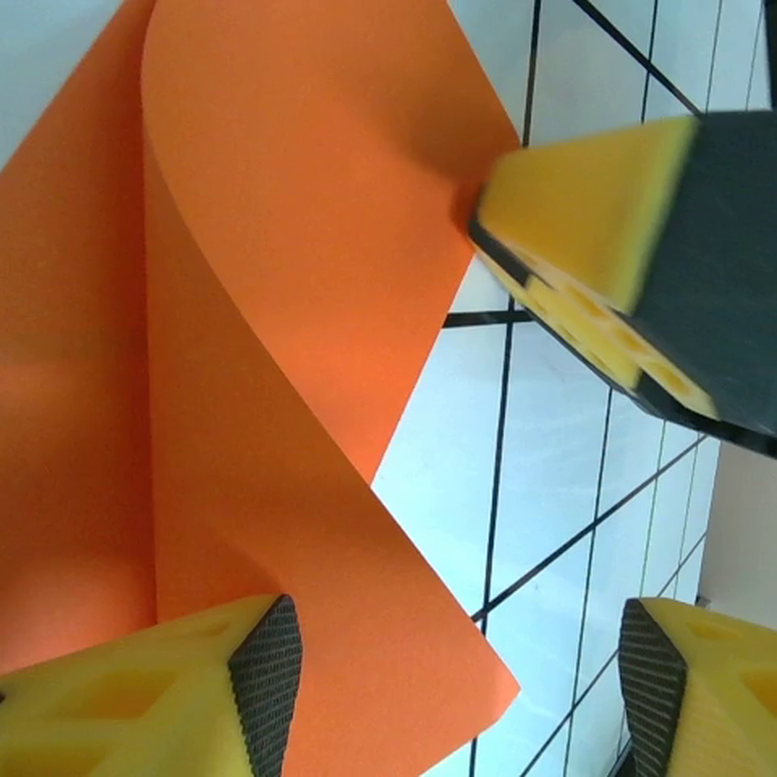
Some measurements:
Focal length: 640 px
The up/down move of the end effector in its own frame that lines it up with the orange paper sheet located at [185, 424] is 2.4 cm up.
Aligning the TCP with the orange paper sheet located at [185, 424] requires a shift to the left.
